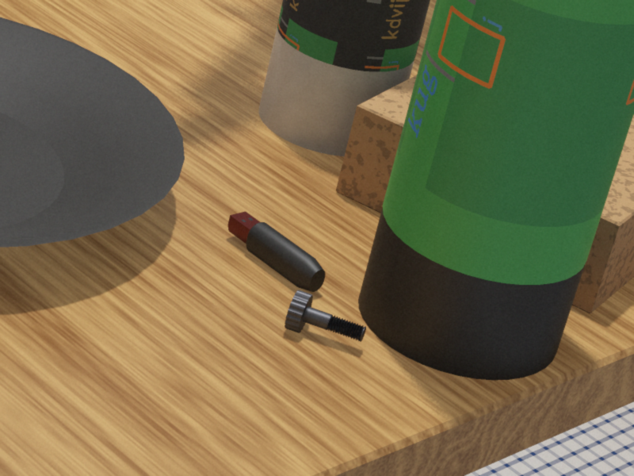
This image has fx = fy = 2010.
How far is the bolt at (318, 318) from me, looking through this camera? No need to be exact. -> 707 mm or so.
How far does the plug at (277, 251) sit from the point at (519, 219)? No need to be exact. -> Roughly 103 mm.
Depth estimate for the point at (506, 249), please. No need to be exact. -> Approximately 686 mm.
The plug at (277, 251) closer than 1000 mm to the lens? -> yes
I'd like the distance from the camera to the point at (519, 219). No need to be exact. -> Somewhere near 680 mm.
